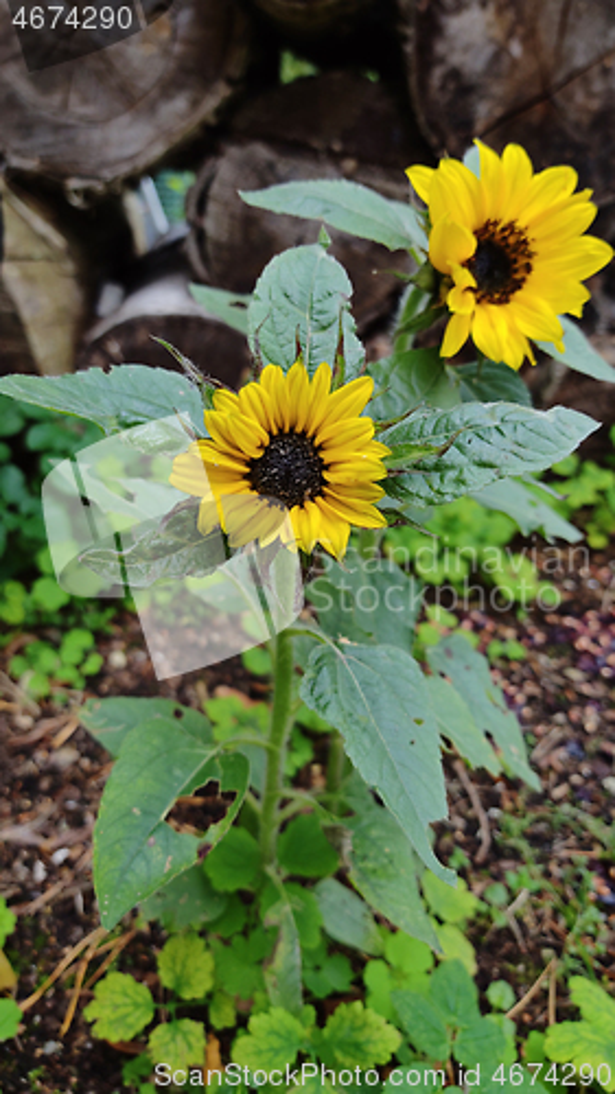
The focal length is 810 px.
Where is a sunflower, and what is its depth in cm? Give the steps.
Position in the image: (508, 250)
Edge pixels: (484, 145), (532, 362)
Size in the image = sqrt((532 - 484)^2 + (362 - 145)^2) = 222 px
Real size ≈ 9.6 cm
Distance = focal length * real size / size in the image = 810 * 9.6 / 222 = 35.0 cm
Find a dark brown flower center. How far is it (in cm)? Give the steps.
Position in the image: (500, 261)
Edge pixels: (493, 303), (508, 222)
Size in the image = sqrt((508 - 493)^2 + (303 - 222)^2) = 82 px
Real size ≈ 3.6 cm
Distance = focal length * real size / size in the image = 810 * 3.6 / 82 = 35.6 cm
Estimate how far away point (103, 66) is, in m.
0.598
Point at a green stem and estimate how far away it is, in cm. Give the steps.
Position in the image: (276, 745)
Edge pixels: (265, 865), (285, 631)
Size in the image = sqrt((285 - 265)^2 + (865 - 631)^2) = 235 px
Real size ≈ 11.8 cm
Distance = focal length * real size / size in the image = 810 * 11.8 / 235 = 40.7 cm
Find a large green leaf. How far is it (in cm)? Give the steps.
Position in the image: (384, 731)
Edge pixels: (344, 644), (451, 878)
Size in the image = sqrt((451 - 344)^2 + (878 - 644)^2) = 257 px
Real size ≈ 9.9 cm
Distance = focal length * real size / size in the image = 810 * 9.9 / 257 = 31.2 cm
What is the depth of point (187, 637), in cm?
64.4
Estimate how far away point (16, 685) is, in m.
0.601
